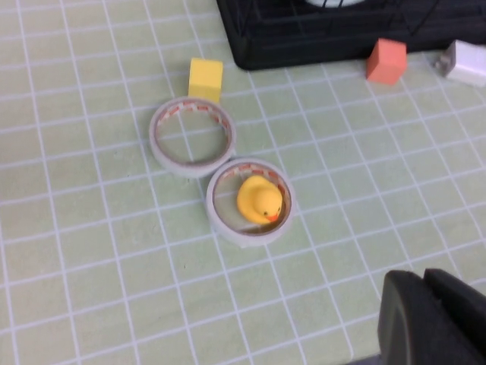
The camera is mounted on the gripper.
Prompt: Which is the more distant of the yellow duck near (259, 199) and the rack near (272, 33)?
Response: The rack.

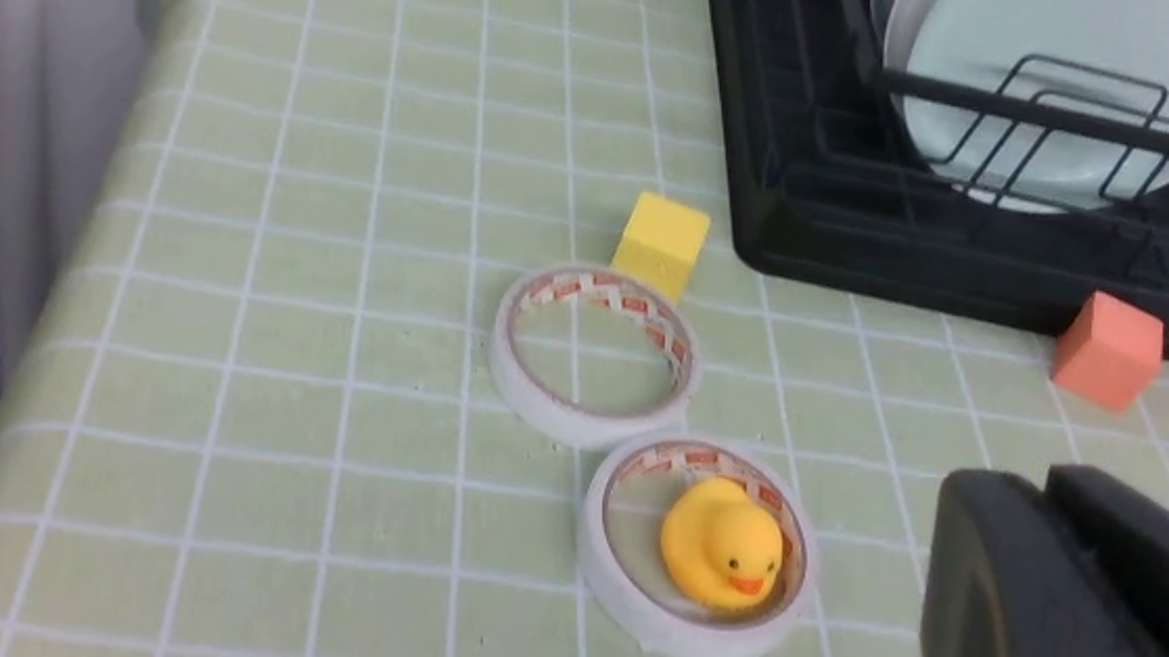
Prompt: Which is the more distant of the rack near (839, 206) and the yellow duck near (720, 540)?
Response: The rack.

